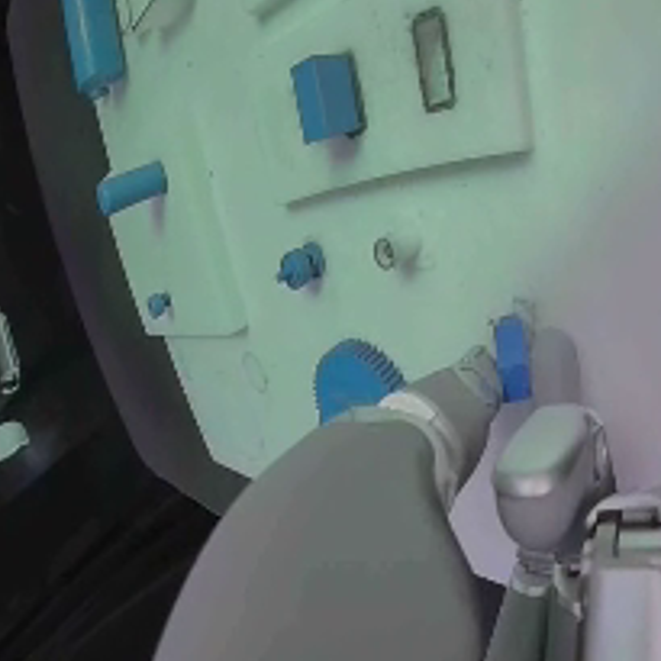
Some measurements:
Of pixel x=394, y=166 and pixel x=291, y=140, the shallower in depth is pixel x=394, y=166.
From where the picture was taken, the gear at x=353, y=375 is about 0.19 m away.
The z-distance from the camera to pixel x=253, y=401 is 0.30 m.
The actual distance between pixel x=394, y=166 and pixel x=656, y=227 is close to 0.09 m.
